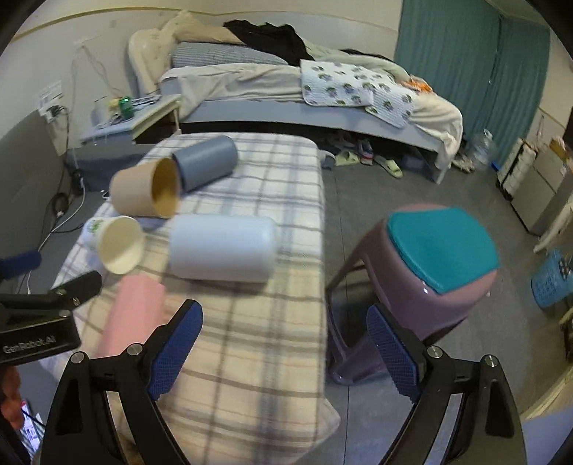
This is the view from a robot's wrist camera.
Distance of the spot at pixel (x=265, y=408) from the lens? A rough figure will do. Approx. 15 cm
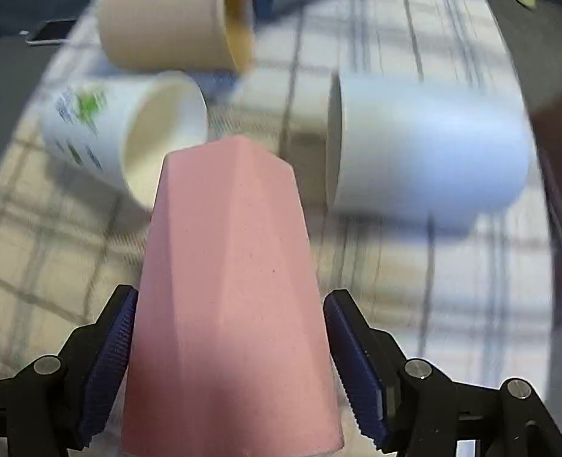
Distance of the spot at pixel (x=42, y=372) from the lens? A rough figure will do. Approx. 7 cm
